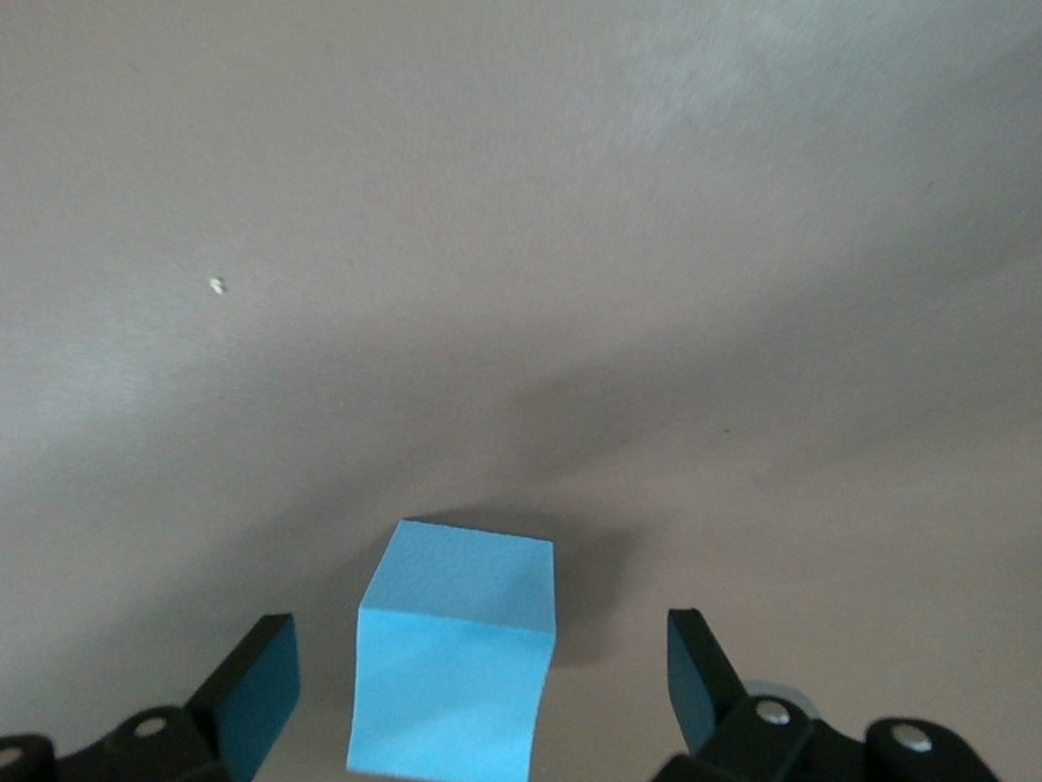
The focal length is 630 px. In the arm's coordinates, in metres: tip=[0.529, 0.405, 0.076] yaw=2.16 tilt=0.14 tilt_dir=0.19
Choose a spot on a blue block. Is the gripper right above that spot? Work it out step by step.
Blue block: at (451, 658)
Where the gripper would land: (505, 504)
Gap right in the picture ≈ -0.011 m
Gap up in the picture ≈ -0.022 m
Picture right, in the arm's axes = (cos(yaw), sin(yaw)) = (cos(2.16), sin(2.16)) = (-0.556, 0.831)
Picture up, in the arm's axes = (-sin(yaw), cos(yaw)) = (-0.831, -0.556)
Move = gap right × picture right + gap up × picture up = -0.011 × (-0.556, 0.831) + (-0.022) × (-0.831, -0.556) = (0.024, 0.003) m
Goal = tip + move = (0.529, 0.405) + (0.024, 0.003) = (0.553, 0.408) m
Distance to move = √(0.024² + 0.003²) = 0.024 m
Lined up (within 0.02 m)? 0.024 ≥ 0.02, so no
